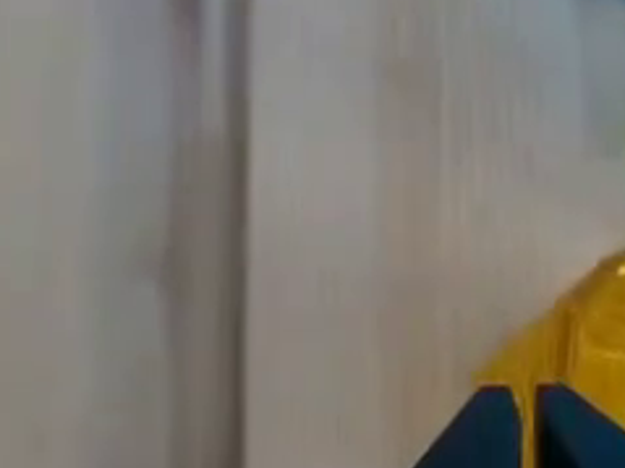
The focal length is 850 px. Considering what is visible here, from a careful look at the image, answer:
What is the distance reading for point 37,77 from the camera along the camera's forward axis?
324 millimetres

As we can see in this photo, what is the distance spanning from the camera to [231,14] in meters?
0.348

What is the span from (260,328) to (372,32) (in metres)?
0.115

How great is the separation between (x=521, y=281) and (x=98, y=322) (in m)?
0.144

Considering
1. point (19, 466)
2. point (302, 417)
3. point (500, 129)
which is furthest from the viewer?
point (500, 129)

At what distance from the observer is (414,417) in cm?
26.3

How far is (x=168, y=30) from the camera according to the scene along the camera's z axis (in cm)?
34.1

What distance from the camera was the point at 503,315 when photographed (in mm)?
280

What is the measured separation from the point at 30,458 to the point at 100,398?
28mm

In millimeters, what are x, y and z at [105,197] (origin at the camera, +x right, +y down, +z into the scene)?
(-71, -12, 314)

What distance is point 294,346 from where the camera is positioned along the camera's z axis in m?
0.264

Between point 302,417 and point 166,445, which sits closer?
point 302,417

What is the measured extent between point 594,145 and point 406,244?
0.288 ft

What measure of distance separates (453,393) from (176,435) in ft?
0.310

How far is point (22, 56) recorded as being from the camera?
0.326 meters

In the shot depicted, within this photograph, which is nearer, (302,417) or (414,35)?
(302,417)

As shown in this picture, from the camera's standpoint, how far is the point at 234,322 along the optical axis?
0.928 feet

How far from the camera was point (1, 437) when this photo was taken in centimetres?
28.1

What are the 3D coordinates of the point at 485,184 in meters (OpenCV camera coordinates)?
(0.061, -0.017, 0.295)

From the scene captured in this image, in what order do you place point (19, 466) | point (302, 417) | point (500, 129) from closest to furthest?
point (302, 417) → point (19, 466) → point (500, 129)

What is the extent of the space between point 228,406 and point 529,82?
0.526 feet

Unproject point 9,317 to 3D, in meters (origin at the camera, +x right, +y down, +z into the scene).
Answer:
(-0.097, 0.028, 0.294)

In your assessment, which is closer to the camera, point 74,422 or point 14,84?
point 74,422
